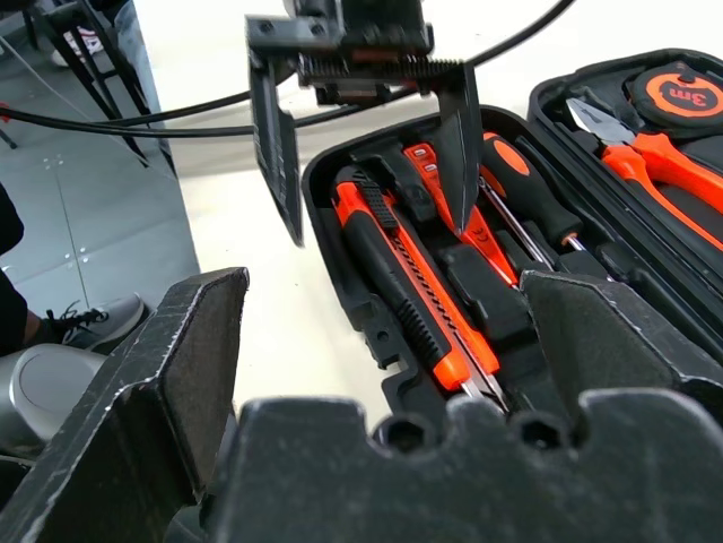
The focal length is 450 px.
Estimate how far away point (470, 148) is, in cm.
20.3
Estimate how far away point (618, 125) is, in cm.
25.9
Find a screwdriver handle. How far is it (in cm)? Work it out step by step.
Position in the image: (511, 174)
Endpoints: (508, 204), (540, 174)
Apparent size = sqrt((540 - 508)^2 + (204 - 174)^2) = 44 px
Physical size ≈ 2.4 cm
Distance = focal length * physical size / apparent size = 450 * 2.4 / 44 = 24.5 cm
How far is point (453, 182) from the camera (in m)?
0.21
